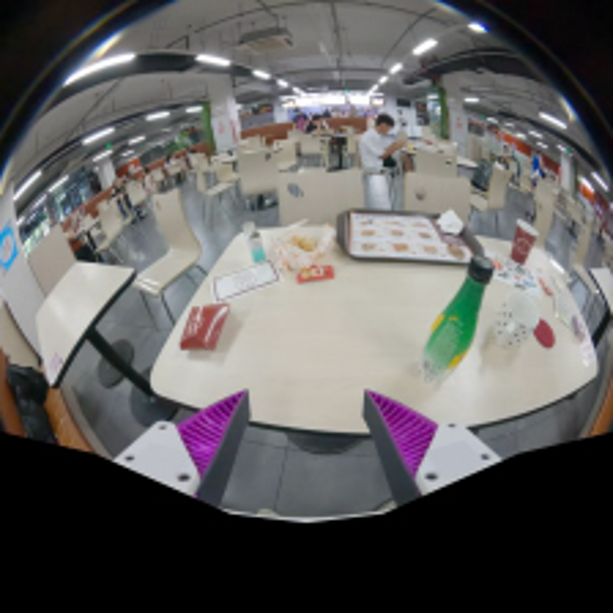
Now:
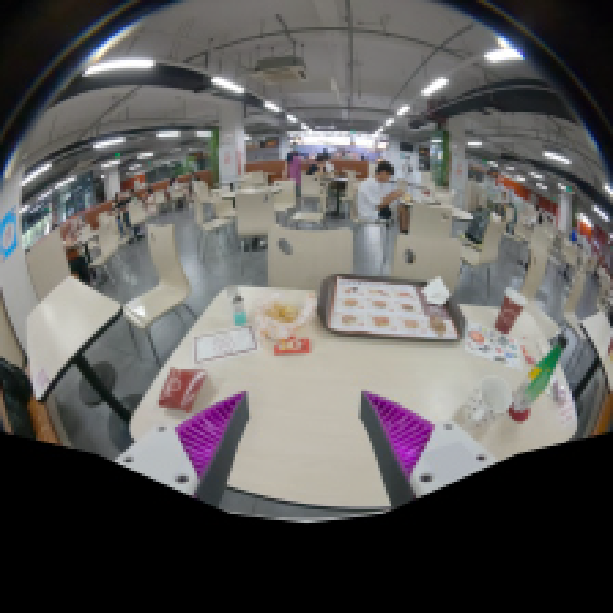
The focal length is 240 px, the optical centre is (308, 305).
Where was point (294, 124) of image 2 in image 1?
[285, 89]
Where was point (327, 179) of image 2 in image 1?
[326, 135]
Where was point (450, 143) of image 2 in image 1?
[447, 99]
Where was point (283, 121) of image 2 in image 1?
[274, 87]
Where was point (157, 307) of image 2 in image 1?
[169, 272]
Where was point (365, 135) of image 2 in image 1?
[359, 93]
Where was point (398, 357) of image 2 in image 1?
[421, 278]
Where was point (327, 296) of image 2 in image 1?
[344, 228]
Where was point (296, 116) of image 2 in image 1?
[287, 80]
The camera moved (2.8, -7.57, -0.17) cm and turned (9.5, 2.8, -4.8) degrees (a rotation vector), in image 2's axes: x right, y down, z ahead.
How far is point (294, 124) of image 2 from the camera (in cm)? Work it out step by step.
Same point in image 1: (285, 89)
Lens distortion: too large to triangulate
Depth by eye ≈ 582.5 cm
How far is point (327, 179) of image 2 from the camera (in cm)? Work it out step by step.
Same point in image 1: (326, 135)
Lens distortion: too large to triangulate
Depth by eye ≈ 383.9 cm
